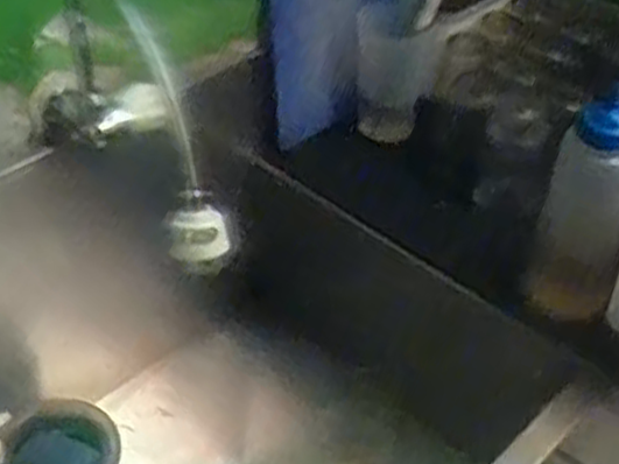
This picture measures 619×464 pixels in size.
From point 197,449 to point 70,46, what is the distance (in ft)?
1.887

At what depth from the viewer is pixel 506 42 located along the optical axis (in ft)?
3.552

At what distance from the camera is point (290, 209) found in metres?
1.183

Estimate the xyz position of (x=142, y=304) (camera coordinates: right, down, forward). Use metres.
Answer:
(-0.234, 0.102, 1.286)

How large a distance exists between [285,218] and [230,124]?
14.4cm

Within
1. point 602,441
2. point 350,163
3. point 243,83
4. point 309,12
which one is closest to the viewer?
point 602,441

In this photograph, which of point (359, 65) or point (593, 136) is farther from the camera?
point (359, 65)

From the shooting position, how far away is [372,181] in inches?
52.03

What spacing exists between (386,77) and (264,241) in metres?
0.286

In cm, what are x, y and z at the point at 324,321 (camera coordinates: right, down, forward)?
(2.2, 12.7, 130.0)

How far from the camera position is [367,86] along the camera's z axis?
118.4cm

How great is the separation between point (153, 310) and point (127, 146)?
26.2cm

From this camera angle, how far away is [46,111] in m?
0.940

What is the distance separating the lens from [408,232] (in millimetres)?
1341

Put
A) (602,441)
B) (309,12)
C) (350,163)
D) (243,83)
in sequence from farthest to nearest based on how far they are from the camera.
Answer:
(350,163) → (243,83) → (309,12) → (602,441)

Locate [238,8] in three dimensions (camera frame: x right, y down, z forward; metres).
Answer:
(-0.085, -0.268, 1.093)

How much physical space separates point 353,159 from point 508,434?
1.515 ft

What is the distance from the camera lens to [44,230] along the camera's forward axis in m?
1.221

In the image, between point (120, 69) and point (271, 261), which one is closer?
point (120, 69)

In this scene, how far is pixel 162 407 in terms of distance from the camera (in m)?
1.203

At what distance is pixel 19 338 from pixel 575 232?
0.760 m

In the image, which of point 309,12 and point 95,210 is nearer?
point 309,12

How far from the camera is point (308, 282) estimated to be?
127.9cm
